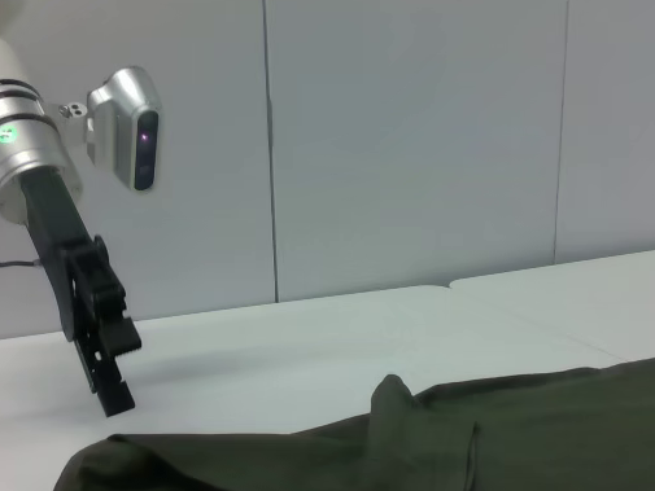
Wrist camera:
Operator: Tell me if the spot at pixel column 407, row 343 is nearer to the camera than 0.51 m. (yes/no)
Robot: no
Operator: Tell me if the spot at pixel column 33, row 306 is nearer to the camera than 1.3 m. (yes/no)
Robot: yes
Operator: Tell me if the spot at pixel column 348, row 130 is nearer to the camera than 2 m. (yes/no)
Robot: yes
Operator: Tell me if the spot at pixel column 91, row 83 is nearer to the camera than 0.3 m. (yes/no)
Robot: no
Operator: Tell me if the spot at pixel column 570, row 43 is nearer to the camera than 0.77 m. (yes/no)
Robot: no
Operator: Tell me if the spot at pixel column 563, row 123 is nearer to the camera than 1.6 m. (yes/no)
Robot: yes
